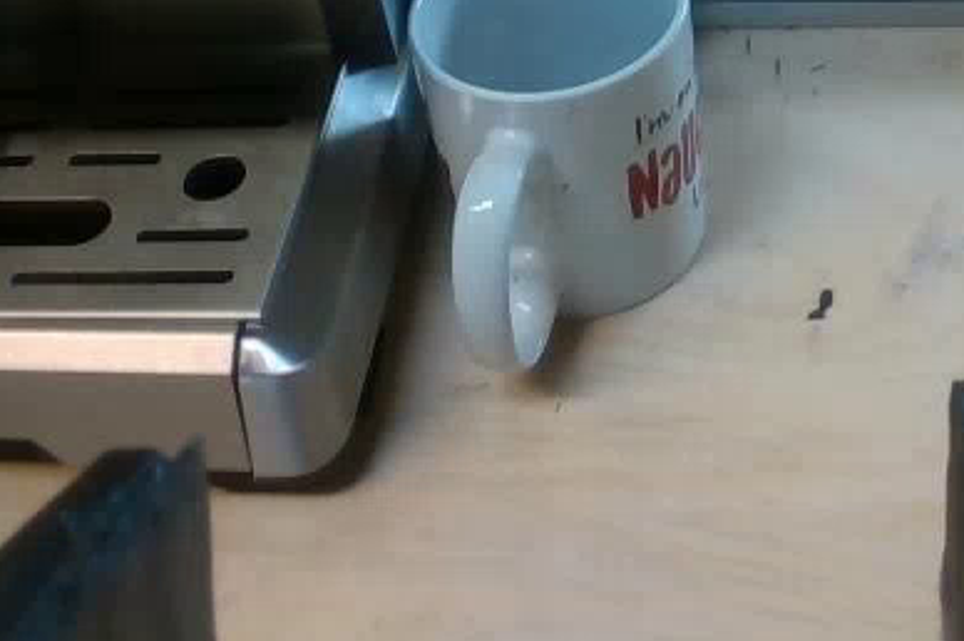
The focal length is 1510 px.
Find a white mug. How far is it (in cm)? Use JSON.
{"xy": [565, 142], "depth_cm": 41.7}
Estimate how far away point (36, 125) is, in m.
0.485
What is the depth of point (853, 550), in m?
0.404
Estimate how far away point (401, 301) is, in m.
0.487
